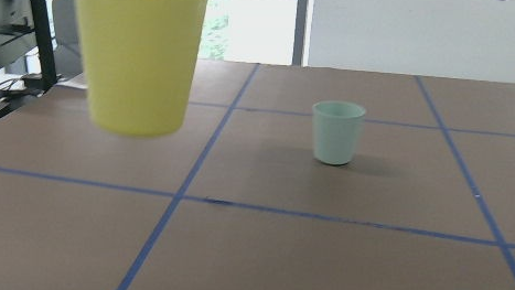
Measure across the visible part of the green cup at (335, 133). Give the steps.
Real size: about 7.0 cm
Opposite edges: (313, 133), (358, 133)
Size in the image = 358 - 313 = 45 px
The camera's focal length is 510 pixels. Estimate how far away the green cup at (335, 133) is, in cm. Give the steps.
Distance = focal length * real size / size in the image = 510 * 7.0 / 45 = 79.3 cm
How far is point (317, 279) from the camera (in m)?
0.566
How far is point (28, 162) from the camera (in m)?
0.829
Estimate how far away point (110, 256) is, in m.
0.600
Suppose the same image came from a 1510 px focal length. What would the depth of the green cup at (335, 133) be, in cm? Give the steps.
Distance = focal length * real size / size in the image = 1510 * 7.0 / 45 = 234.9 cm
